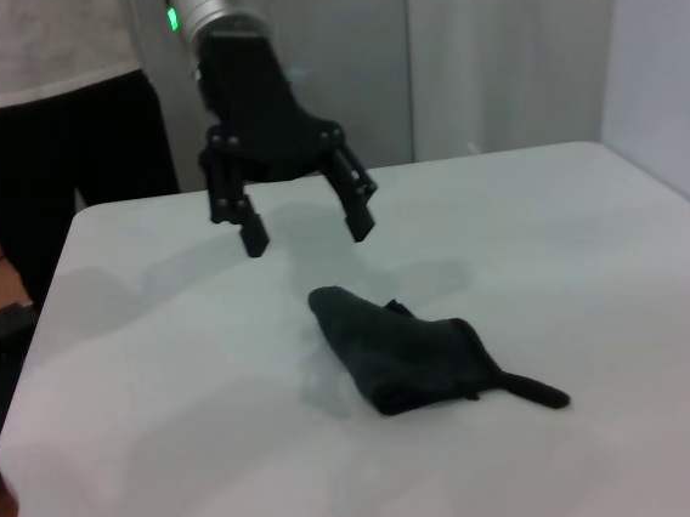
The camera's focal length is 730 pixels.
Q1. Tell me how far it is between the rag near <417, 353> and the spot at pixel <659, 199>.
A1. About 35.3 cm, straight-line.

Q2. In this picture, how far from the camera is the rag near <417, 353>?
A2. Estimated at 47.7 cm.

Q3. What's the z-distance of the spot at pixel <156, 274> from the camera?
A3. Estimated at 63.0 cm.

